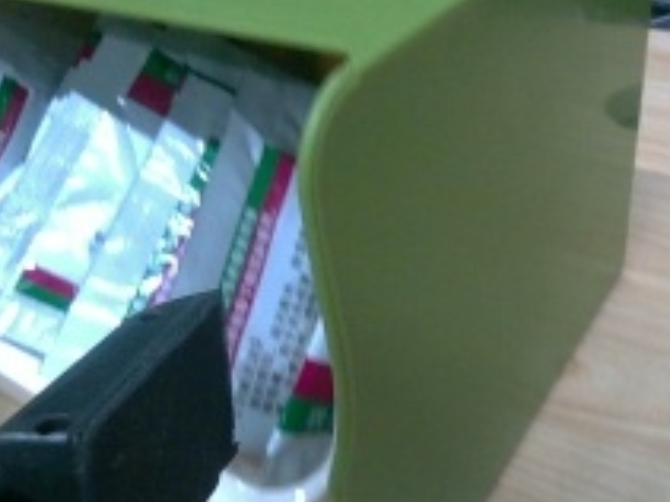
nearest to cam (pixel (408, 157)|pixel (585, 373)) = pixel (408, 157)
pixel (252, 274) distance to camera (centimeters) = 15
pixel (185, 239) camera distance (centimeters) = 15
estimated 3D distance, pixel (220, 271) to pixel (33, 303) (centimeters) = 5
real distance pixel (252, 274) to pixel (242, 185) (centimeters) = 2
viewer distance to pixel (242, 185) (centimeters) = 15
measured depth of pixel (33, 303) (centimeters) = 16
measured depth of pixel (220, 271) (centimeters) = 15
